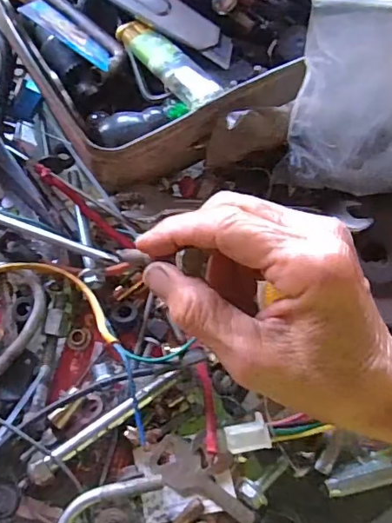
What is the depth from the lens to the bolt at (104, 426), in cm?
26.7
